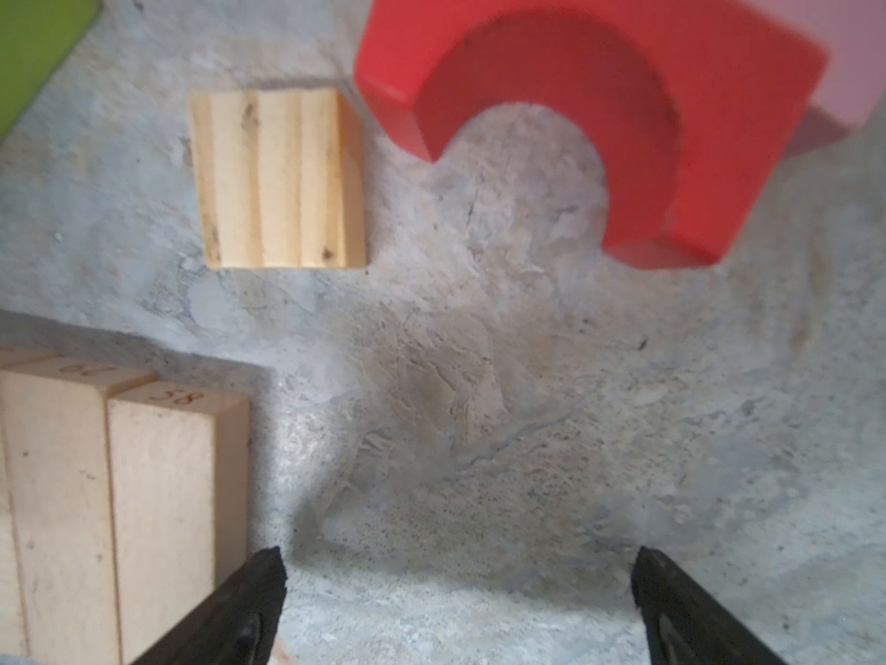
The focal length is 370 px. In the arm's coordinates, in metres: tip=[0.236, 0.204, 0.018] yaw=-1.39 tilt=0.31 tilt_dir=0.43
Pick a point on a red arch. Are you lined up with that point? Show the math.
Red arch: at (592, 126)
Where the gripper would land: (454, 552)
Offset right in the image ≈ 0.029 m
Offset up in the image ≈ 0.096 m
Image right, in the arm's axes = (cos(yaw), sin(yaw)) = (cos(-1.39), sin(-1.39)) = (0.180, -0.984)
Image up, in the arm's axes = (-sin(yaw), cos(yaw)) = (0.984, 0.180)
Move = offset right · image right + offset up · image up = 0.029 · (0.180, -0.984) + 0.096 · (0.984, 0.180) = (0.100, -0.011) m
Goal = tip + move = (0.236, 0.204) + (0.100, -0.011) = (0.336, 0.193) m
Length of the move = √(0.100² + (-0.011)²) = 0.101 m
Lined up (within 0.02 m)? 0.101 ≥ 0.02, so no
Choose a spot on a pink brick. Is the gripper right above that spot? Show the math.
Pink brick: at (864, 51)
Where the gripper would land: (454, 552)
Offset right in the image ≈ 0.069 m
Offset up in the image ≈ 0.102 m
Image right, in the arm's axes = (cos(yaw), sin(yaw)) = (cos(-1.39), sin(-1.39)) = (0.180, -0.984)
Image up, in the arm's axes = (-sin(yaw), cos(yaw)) = (0.984, 0.180)
Move = offset right · image right + offset up · image up = 0.069 · (0.180, -0.984) + 0.102 · (0.984, 0.180) = (0.113, -0.050) m
Goal = tip + move = (0.236, 0.204) + (0.113, -0.050) = (0.349, 0.154) m
Length of the move = √(0.113² + (-0.050)²) = 0.124 m
Lined up (within 0.02 m)? 0.124 ≥ 0.02, so no
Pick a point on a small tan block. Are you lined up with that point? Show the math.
Small tan block: at (279, 178)
Where the gripper would land: (454, 552)
Offset right in the image ≈ -0.032 m
Offset up in the image ≈ 0.086 m
Image right, in the arm's axes = (cos(yaw), sin(yaw)) = (cos(-1.39), sin(-1.39)) = (0.180, -0.984)
Image up, in the arm's axes = (-sin(yaw), cos(yaw)) = (0.984, 0.180)
Move = offset right · image right + offset up · image up = -0.032 · (0.180, -0.984) + 0.086 · (0.984, 0.180) = (0.079, 0.047) m
Goal = tip + move = (0.236, 0.204) + (0.079, 0.047) = (0.315, 0.251) m
Length of the move = √(0.079² + 0.047²) = 0.092 m
Lined up (within 0.02 m)? 0.092 ≥ 0.02, so no
